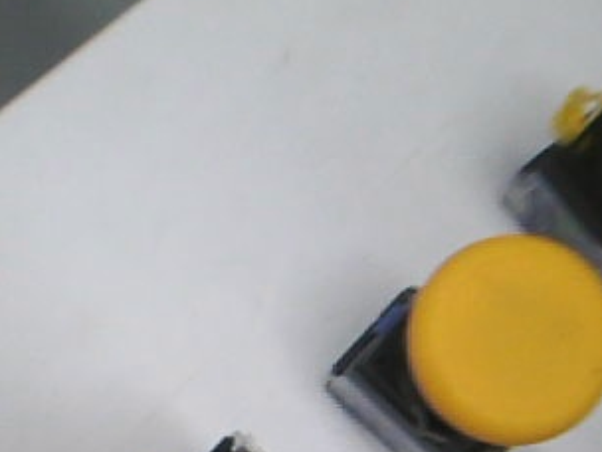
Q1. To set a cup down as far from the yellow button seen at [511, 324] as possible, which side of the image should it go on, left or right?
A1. Left

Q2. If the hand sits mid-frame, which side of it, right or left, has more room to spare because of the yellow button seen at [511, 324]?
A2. Left

